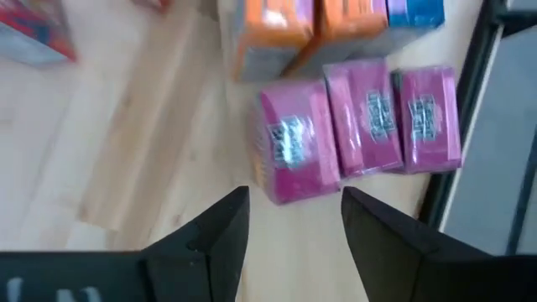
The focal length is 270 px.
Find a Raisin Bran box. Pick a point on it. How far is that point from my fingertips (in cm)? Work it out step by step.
Where the fingertips would meet: at (295, 198), depth ~ 10.9 cm
Raisin Bran box: at (291, 135), depth ~ 16.3 cm
Forward = object depth - fingertip depth = 16.3 - 10.9 = 5.4 cm
Right of the fingertips ~ 0.3 cm
Down from the fingertips ~ -2.9 cm
Total distance = sqrt(forward**2 + right**2 + down**2) = sqrt(5.4**2 + 0.3**2 + (-2.9)**2) = 6.1 cm
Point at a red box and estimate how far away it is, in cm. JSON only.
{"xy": [36, 44], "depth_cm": 22.9}
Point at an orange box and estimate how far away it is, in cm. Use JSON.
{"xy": [273, 22], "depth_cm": 15.4}
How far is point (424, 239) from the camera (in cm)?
6.4
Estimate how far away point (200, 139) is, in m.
0.306
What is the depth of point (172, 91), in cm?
29.9
